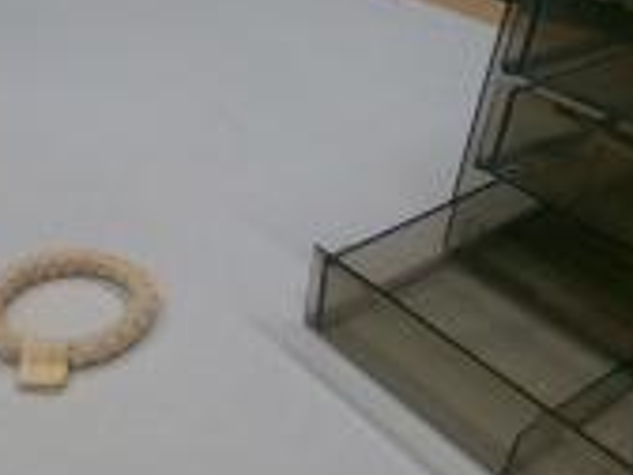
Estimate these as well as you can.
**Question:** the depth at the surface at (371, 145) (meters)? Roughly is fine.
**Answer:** approx. 0.38 m

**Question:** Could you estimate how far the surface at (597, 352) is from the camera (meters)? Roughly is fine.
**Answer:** approx. 0.27 m

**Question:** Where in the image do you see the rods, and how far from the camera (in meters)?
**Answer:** can't see any rods

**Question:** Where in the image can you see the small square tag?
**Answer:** (39, 363)

